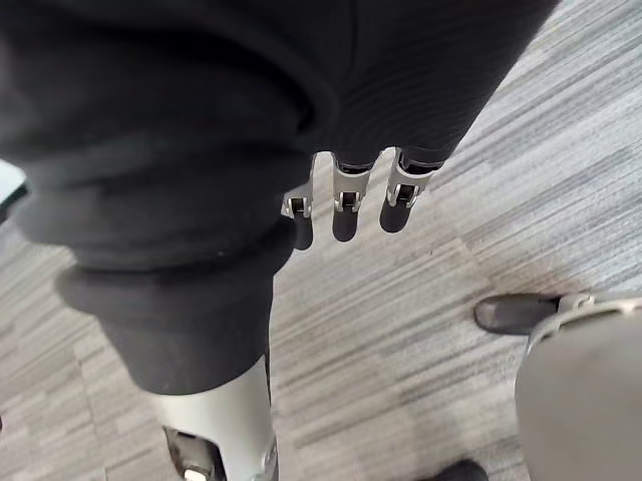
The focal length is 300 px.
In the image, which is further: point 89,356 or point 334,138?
point 89,356

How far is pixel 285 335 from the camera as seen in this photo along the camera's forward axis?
58.7 cm

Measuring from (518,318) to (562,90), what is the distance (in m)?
0.389

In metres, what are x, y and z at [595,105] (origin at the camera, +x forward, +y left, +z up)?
(0.482, -0.459, 0.241)

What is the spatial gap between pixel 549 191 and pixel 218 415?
0.600 meters

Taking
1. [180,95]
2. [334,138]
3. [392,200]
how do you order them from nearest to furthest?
[180,95]
[334,138]
[392,200]

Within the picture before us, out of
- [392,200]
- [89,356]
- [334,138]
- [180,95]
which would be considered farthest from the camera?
[89,356]

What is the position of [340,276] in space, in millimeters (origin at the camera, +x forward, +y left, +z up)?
(572, -51, -44)

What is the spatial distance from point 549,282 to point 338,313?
0.342 m

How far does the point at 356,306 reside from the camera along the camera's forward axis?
21.83 inches

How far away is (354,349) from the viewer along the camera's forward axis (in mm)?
545

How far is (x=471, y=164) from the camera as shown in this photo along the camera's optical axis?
52.9 cm

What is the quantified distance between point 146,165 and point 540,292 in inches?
22.83

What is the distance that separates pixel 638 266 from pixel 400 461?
0.476m

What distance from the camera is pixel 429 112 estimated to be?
0.227ft

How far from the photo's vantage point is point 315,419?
548mm

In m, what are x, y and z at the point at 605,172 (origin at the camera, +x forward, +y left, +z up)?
(0.468, -0.459, 0.127)

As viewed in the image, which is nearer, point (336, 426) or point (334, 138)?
point (334, 138)

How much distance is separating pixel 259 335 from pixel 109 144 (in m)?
0.045

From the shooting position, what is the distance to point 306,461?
0.543m

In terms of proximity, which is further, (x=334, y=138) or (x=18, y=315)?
(x=18, y=315)

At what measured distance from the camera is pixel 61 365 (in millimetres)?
775

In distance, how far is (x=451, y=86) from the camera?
0.061 meters
